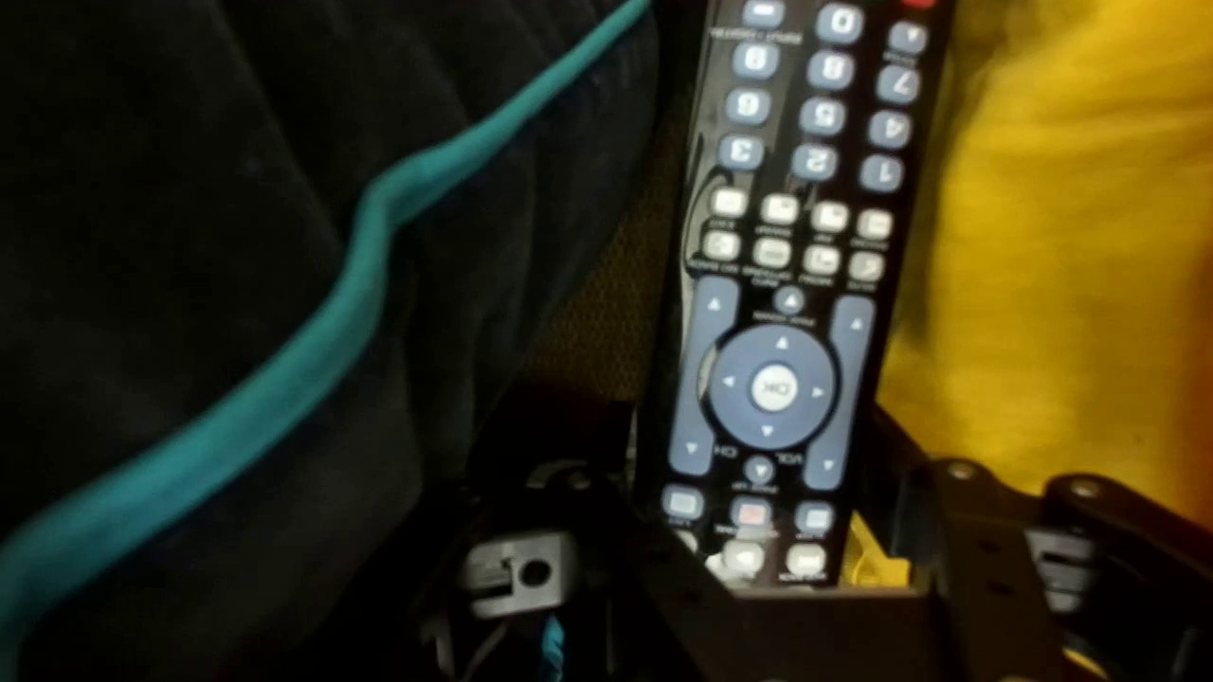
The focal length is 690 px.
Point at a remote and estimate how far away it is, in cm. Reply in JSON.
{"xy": [772, 379], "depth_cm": 14.8}
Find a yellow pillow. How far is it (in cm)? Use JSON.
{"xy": [1071, 285], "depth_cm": 14.0}
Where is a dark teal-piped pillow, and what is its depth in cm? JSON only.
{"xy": [238, 245], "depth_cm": 6.8}
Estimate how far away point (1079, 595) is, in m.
0.114
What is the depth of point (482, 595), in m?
0.113
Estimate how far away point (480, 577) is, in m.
0.109
